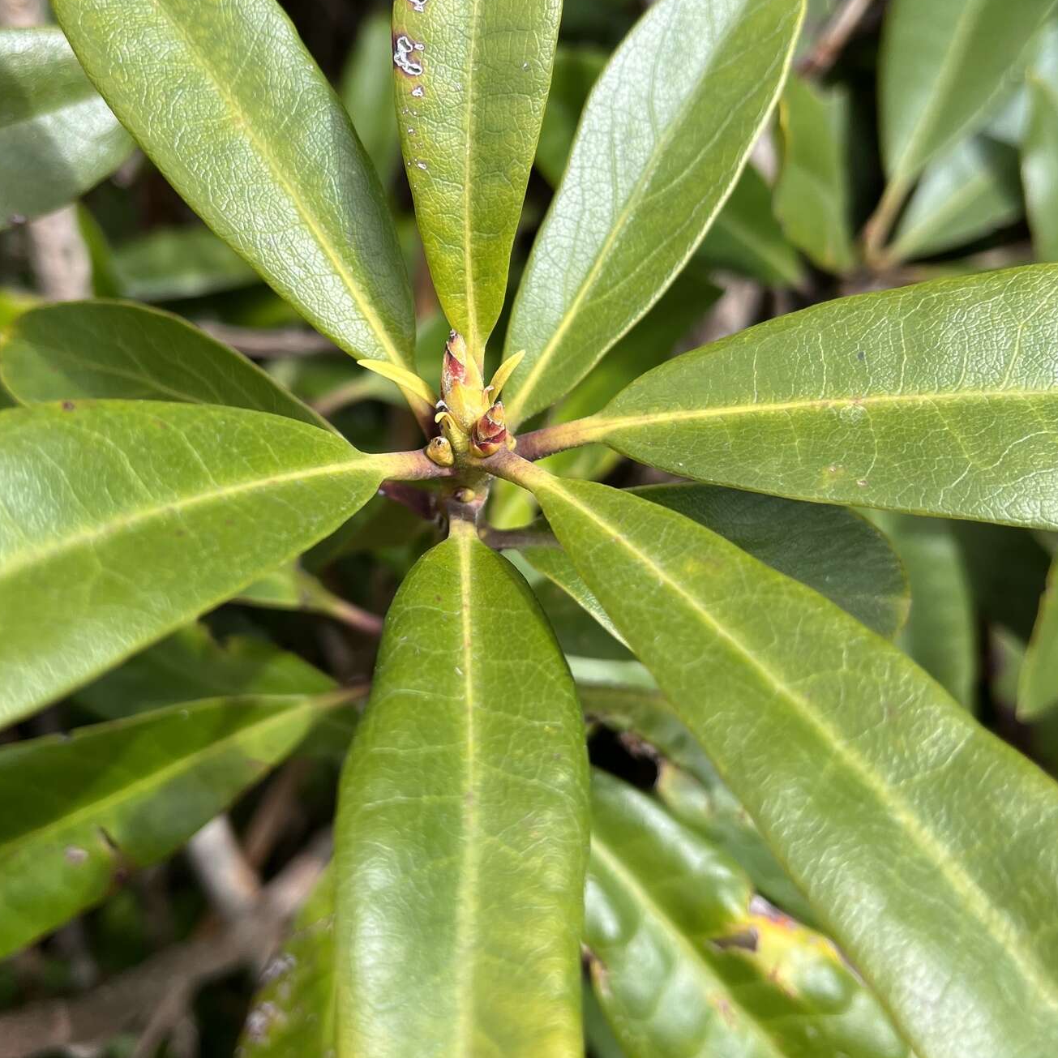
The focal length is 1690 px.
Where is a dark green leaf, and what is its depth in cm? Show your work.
Position in the image: (130, 359)
Opposite edges: (5, 340), (327, 422)
Span in the image = sqrt((327 - 5)^2 + (422 - 340)^2) = 332 px
Physical span: about 5.4 cm
Distance = focal length * physical span / span in the image = 1690 * 5.4 / 332 = 27.5 cm
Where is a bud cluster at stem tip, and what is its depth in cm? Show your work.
Position in the image: (469, 408)
Opposite edges: (463, 338), (464, 459)
Span in the image = sqrt((464 - 463)^2 + (459 - 338)^2) = 121 px
Physical span: about 1.7 cm
Distance = focal length * physical span / span in the image = 1690 * 1.7 / 121 = 23.7 cm
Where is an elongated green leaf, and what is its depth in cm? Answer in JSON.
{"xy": [481, 23], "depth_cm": 24.3}
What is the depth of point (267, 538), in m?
0.212
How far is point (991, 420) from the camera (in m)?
0.226
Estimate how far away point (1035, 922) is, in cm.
19.5
